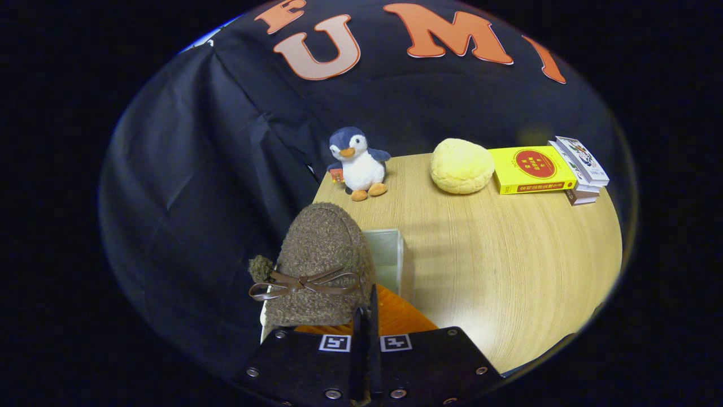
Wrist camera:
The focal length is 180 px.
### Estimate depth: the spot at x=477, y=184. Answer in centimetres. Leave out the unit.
38.6

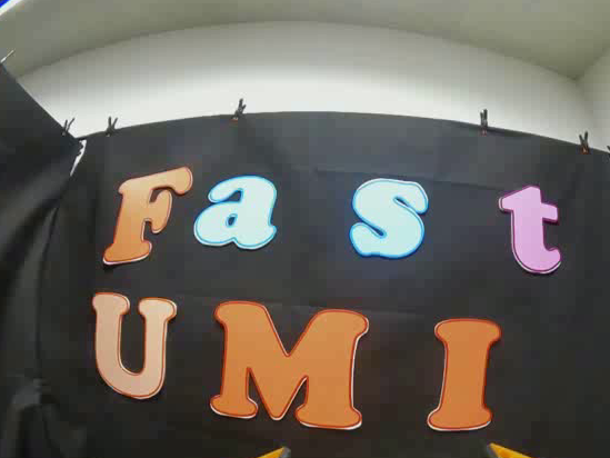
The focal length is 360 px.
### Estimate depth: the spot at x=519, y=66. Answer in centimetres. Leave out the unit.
195.9

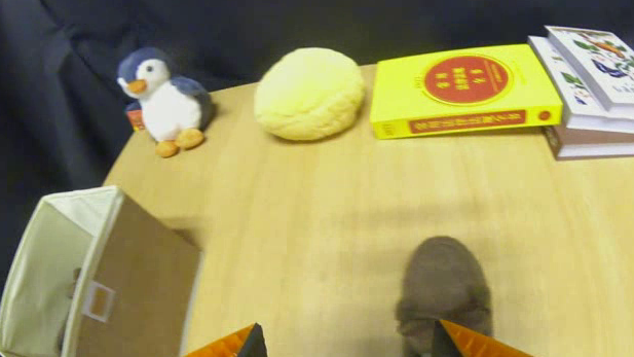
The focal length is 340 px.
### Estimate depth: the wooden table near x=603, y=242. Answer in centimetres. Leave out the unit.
27.4

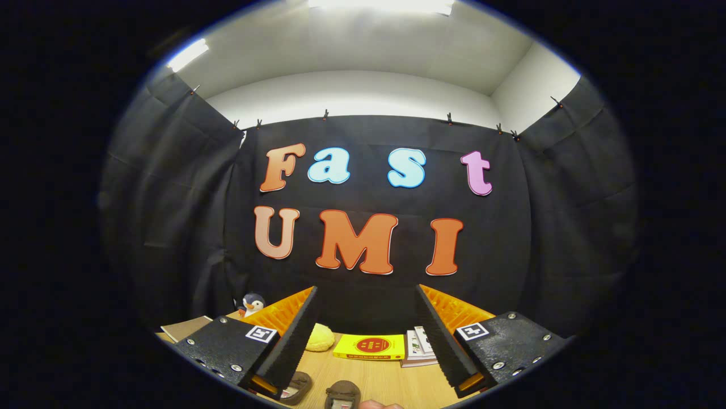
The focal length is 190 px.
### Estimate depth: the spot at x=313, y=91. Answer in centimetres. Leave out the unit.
154.8

